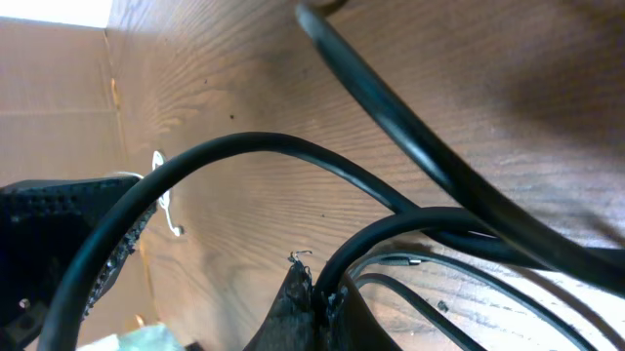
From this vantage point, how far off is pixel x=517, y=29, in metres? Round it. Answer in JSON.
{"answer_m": 0.12}

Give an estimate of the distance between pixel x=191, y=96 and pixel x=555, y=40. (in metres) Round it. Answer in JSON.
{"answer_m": 0.38}

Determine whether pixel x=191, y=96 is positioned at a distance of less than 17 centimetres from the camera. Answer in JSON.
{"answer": false}

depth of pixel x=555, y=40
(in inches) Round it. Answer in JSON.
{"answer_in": 4}

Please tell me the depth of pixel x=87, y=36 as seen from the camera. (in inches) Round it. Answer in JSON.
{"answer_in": 32}

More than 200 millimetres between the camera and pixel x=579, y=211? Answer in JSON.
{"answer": false}

